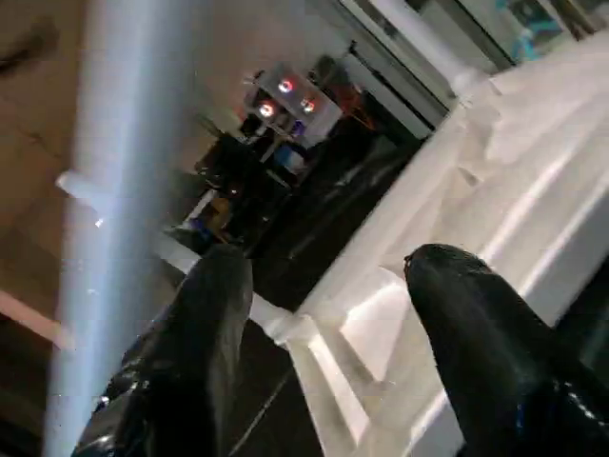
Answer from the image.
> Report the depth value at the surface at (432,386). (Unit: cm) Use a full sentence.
The distance between the lens and the surface at (432,386) is 27.1 cm.
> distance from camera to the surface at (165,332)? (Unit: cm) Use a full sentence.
The camera is separated from the surface at (165,332) by 7.1 cm.
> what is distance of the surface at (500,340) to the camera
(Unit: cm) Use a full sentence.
The camera sees the surface at (500,340) at a depth of 6.6 cm.
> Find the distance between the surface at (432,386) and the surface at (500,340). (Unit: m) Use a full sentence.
The 3D distance between the surface at (432,386) and the surface at (500,340) comes to 0.232 m.
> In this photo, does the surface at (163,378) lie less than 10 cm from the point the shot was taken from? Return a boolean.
true
